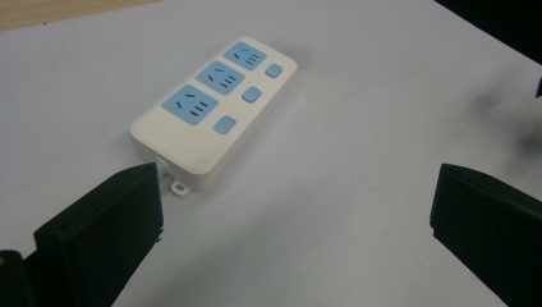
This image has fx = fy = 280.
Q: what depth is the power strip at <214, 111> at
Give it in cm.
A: 22.4 centimeters
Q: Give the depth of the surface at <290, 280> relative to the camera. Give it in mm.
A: 197 millimeters
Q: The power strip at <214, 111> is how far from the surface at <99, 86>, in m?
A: 0.118 meters
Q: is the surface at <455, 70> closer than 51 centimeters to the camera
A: yes
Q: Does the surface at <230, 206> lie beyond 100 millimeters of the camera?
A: yes
